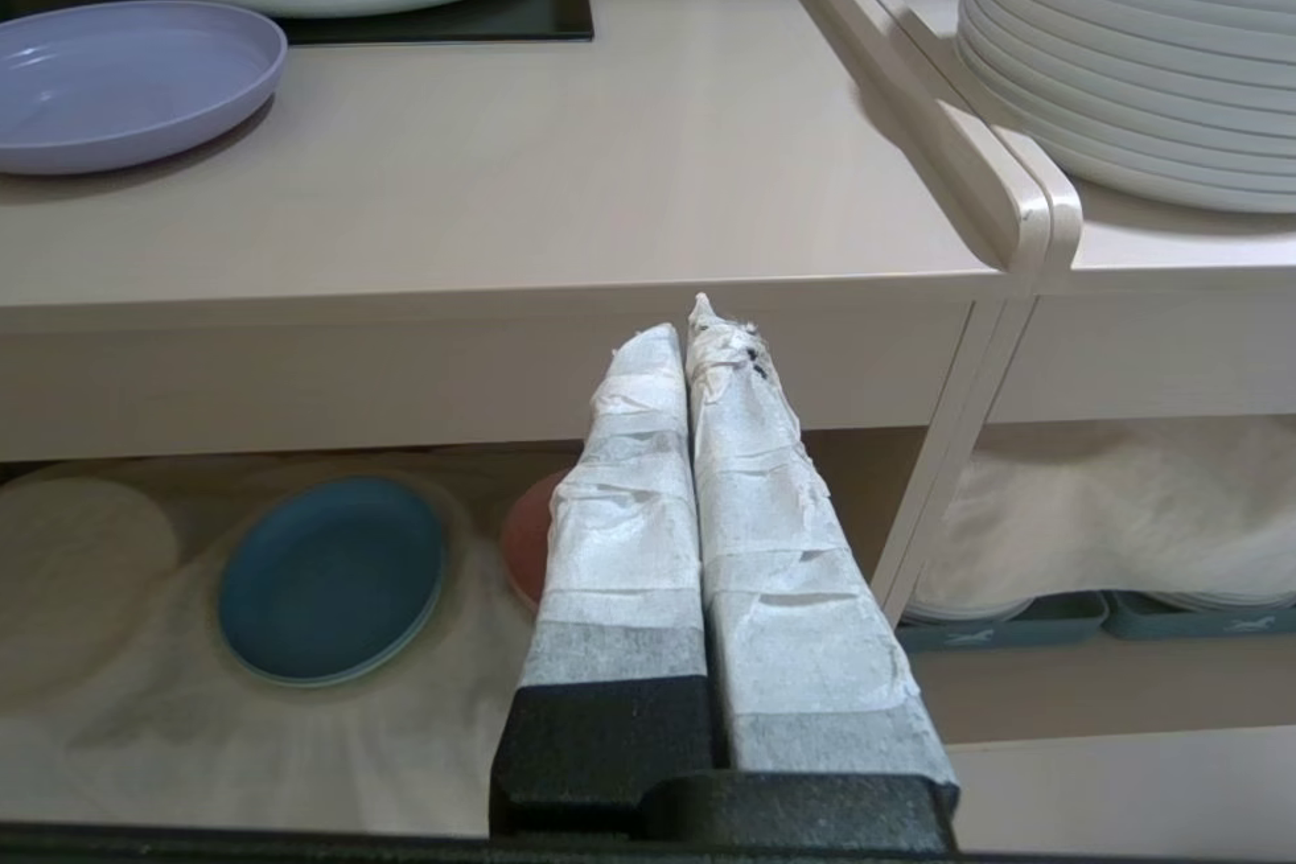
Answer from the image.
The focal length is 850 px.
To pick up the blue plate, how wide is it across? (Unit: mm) 193
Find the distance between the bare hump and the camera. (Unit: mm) 714
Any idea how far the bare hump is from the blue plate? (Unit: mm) 269
